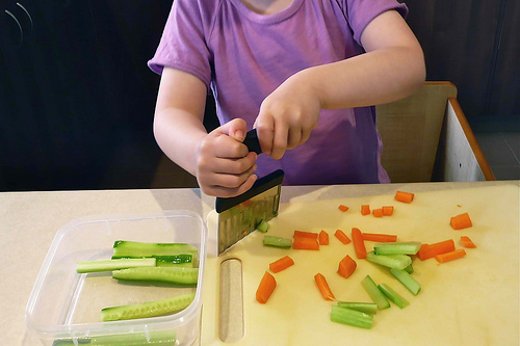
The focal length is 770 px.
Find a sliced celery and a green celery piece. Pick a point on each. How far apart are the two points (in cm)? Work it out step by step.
Sliced celery: at (397, 248), depth: about 74.1 cm
Green celery piece: at (390, 260), depth: about 73.3 cm
Difference in the image plane: about 1.3 cm
Depth difference = 74.1 - 73.3 = 0.8 cm
Distance = sqrt(difference in the image plane^2 + depth difference^2) = sqrt(1.3^2 + 0.8^2) = 1.5 cm
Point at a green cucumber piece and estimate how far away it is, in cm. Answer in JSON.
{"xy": [147, 309], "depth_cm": 70.3}
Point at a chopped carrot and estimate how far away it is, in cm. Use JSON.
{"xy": [436, 249], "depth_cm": 75.0}
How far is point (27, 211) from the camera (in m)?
0.835
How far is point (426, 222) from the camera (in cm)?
79.1
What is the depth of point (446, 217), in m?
0.797
